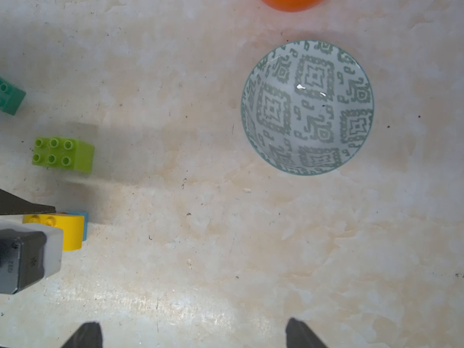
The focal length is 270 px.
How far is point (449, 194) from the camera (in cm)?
27.4
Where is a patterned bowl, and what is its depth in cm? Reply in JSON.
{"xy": [308, 94], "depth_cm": 27.5}
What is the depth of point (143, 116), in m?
0.311
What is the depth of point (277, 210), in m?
0.291
